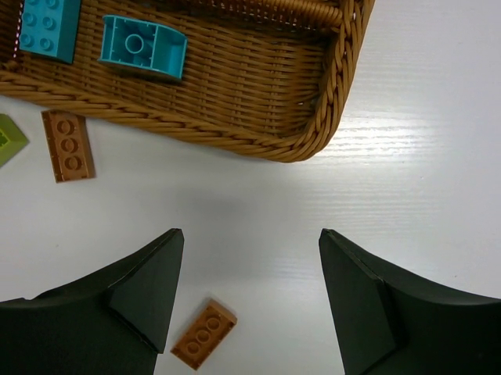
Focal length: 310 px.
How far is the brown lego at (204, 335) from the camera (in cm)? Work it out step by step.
Actual span ≈ 3.0 cm
Edges: (192, 325), (217, 345)
Apparent span = √((217 − 192)² + (345 − 325)²) = 32 px
Distance = focal length × actual span ÷ apparent span = 310 × 3.0 ÷ 32 = 29.1 cm
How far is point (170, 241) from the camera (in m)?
0.125
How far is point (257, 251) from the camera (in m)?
0.281
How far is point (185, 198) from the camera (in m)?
0.278
